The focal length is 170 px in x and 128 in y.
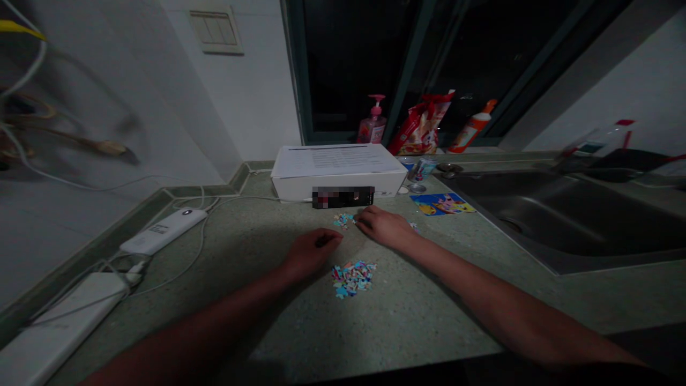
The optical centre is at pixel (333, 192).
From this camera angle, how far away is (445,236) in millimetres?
391

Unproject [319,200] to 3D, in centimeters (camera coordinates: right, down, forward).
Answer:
(-3.7, 2.9, 43.1)

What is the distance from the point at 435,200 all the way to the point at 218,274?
58.2 cm

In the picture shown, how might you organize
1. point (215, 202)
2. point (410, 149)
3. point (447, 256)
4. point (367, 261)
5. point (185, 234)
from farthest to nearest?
point (410, 149) → point (215, 202) → point (185, 234) → point (367, 261) → point (447, 256)

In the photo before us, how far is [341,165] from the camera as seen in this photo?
44.2cm

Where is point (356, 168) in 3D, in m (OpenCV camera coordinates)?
(0.058, -0.079, 0.429)

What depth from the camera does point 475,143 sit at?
0.825 metres

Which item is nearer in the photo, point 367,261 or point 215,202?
point 367,261

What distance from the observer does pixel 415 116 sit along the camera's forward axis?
1.889ft

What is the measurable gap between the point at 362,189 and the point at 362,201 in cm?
4.4

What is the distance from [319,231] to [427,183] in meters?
0.459

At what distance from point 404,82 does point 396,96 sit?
5.4 cm

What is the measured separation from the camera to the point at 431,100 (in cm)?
53.2

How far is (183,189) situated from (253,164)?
0.793ft

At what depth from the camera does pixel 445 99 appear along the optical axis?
0.550 metres

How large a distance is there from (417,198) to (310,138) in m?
0.502

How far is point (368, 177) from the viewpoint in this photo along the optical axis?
426mm

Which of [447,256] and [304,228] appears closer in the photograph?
[447,256]

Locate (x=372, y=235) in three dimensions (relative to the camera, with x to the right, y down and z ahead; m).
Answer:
(0.085, 0.125, 0.361)

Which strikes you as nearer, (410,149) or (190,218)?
(190,218)

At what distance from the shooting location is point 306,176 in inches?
15.79

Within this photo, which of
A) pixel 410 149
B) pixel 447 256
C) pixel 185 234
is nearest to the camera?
pixel 447 256

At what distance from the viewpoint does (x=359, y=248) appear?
365mm
